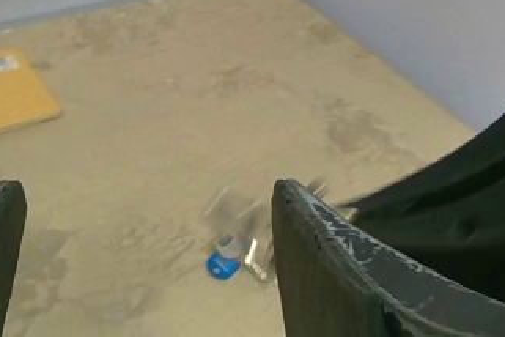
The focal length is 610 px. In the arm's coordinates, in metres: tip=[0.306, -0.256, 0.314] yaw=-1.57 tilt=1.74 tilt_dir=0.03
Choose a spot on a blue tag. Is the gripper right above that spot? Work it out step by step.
Blue tag: at (224, 266)
Going straight down, the gripper lands: below the picture
Error right in the picture ≈ 0.102 m
Error up in the picture ≈ 0.200 m
Picture right, in the arm's axes = (cos(yaw), sin(yaw)) = (cos(-1.57), sin(-1.57)) = (0.001, -1.000)
Picture up, in the arm's axes = (-sin(yaw), cos(yaw)) = (1.000, 0.001)
Move = error right × picture right + error up × picture up = 0.102 × (0.001, -1.000) + 0.200 × (1.000, 0.001) = (0.200, -0.102) m
Goal = tip + move = (0.306, -0.256) + (0.200, -0.102) = (0.506, -0.358) m
Distance to move = √(0.200² + (-0.102)²) = 0.225 m
Lined up (within 0.02 m)? 0.225 ≥ 0.02, so no
